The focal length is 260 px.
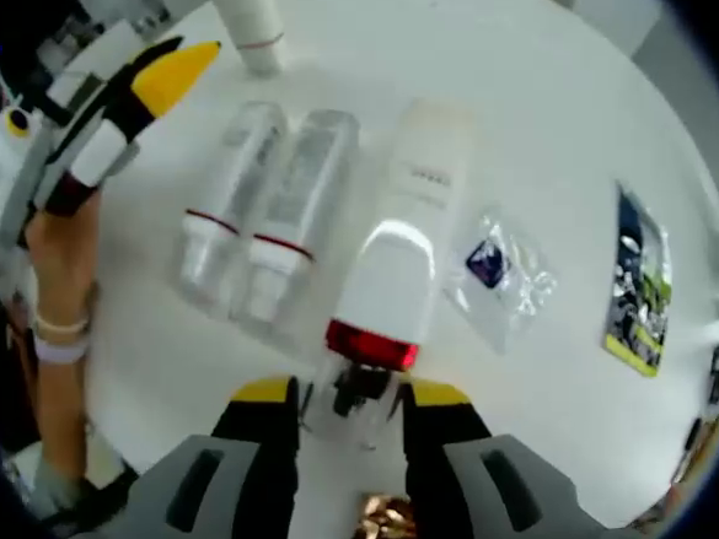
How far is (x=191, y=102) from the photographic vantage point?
7.49 inches

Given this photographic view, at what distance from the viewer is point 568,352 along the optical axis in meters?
0.139

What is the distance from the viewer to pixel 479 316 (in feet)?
0.481

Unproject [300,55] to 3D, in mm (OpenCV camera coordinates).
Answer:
(-58, -216, 193)

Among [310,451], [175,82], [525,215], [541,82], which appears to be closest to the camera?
[175,82]

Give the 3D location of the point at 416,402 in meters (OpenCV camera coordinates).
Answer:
(0.021, 0.048, 0.085)

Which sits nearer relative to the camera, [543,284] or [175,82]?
[175,82]

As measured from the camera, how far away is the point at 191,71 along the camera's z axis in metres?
0.090

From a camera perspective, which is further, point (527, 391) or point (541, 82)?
point (541, 82)

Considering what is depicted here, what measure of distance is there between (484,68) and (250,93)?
23.5cm

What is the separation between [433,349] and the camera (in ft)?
0.476

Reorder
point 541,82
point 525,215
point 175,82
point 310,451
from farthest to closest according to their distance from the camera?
point 541,82
point 525,215
point 310,451
point 175,82

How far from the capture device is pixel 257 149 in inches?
5.71

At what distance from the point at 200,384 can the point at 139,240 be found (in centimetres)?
13.3

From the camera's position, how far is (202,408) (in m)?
0.140

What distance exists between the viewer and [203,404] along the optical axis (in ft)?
0.461

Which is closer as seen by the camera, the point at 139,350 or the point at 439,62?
the point at 139,350

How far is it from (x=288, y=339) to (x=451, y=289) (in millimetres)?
102

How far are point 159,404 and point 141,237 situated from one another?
139 mm

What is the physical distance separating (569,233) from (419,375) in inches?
6.18

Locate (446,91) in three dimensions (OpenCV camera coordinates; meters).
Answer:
(0.077, -0.153, 0.178)

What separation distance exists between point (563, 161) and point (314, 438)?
0.293 metres

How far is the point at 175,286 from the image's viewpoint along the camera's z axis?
15.6cm
